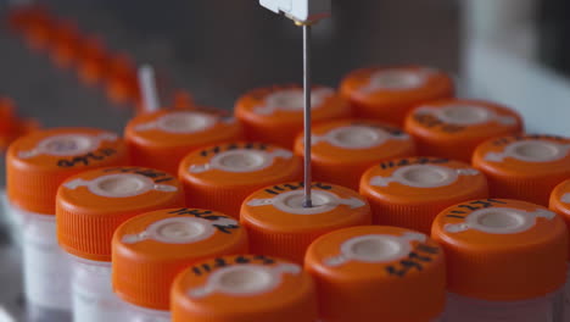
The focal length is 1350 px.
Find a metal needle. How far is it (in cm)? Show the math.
Pixel: (306, 110)
Endpoints: (306, 25), (308, 205)
Span in pixels = √((308 - 306)² + (205 - 25)²) = 180 px
Real span ≈ 4.7 cm
Distance from the camera = focal length × real span / span in pixels = 1350 × 4.7 / 180 = 35.2 cm
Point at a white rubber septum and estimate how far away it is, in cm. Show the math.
Pixel: (299, 198)
Endpoints: (247, 203), (363, 201)
Span in pixels = √((363 - 247)² + (203 - 201)²) = 116 px
Real span ≈ 3.0 cm
Distance from the camera = focal length × real span / span in pixels = 1350 × 3.0 / 116 = 34.9 cm
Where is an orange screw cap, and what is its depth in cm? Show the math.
Pixel: (168, 250)
Endpoints: (113, 277), (235, 220)
Span in pixels = √((235 - 113)² + (277 - 220)²) = 135 px
Real span ≈ 3.3 cm
Distance from the camera = focal length × real span / span in pixels = 1350 × 3.3 / 135 = 33.0 cm
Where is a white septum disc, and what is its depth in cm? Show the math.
Pixel: (375, 248)
Endpoints: (341, 249), (411, 248)
Span in pixels = √((411 - 341)² + (249 - 248)²) = 70 px
Real span ≈ 1.7 cm
Distance from the camera = focal length × real span / span in pixels = 1350 × 1.7 / 70 = 32.8 cm
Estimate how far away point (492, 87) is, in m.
0.55
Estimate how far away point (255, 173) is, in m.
0.38
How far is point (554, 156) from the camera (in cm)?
38.1
